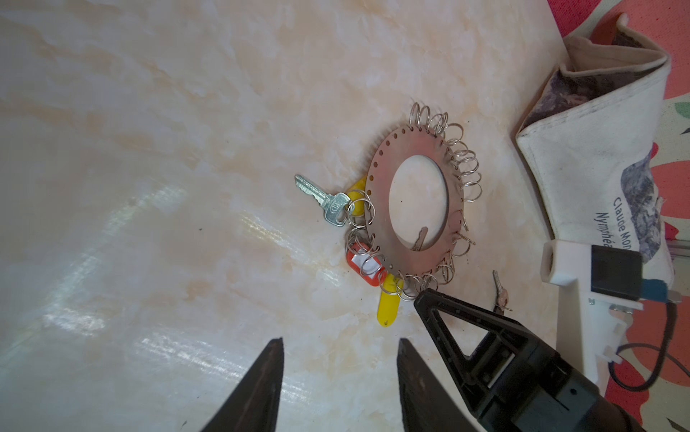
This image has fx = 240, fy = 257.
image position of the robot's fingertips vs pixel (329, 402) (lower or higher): higher
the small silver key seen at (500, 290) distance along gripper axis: 17.5cm
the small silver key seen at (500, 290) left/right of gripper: right
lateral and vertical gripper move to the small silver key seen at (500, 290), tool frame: 21.3cm to the right, 14.0cm down
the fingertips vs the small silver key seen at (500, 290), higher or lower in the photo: lower
